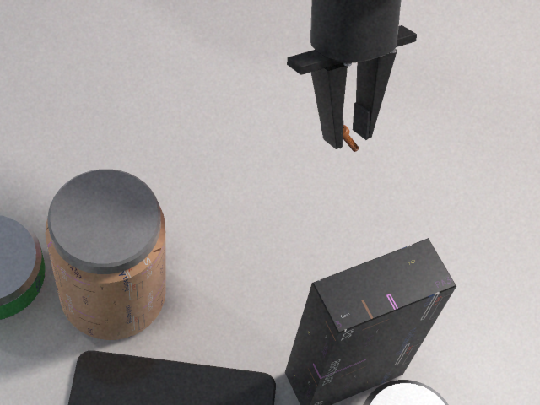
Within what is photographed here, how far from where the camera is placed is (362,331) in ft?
2.15

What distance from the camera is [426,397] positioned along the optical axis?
67.4cm

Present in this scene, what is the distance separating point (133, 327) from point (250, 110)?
0.25 meters

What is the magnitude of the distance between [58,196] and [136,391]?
0.17 metres

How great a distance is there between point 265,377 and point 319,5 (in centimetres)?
32.2

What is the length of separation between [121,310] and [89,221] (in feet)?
0.28

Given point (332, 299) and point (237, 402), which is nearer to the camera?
point (332, 299)

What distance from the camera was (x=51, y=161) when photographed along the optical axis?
0.88 meters

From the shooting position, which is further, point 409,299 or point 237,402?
point 237,402

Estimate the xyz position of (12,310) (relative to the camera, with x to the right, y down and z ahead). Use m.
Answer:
(-0.206, 0.087, 0.792)

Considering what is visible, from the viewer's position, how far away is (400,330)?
69.2cm

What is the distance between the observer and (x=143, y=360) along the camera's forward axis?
787 millimetres

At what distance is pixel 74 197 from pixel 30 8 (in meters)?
0.33

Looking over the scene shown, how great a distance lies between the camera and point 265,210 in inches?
34.39

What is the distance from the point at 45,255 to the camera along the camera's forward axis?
833 millimetres

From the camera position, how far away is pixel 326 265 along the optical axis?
853 millimetres

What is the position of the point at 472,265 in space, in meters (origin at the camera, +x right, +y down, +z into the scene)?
(0.176, 0.054, 0.866)

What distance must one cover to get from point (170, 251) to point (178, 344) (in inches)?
3.32

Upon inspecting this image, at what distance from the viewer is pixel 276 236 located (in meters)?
0.86

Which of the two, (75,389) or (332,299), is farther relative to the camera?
(75,389)

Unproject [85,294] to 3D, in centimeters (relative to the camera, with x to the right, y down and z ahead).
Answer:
(-13.5, 6.8, 72.3)
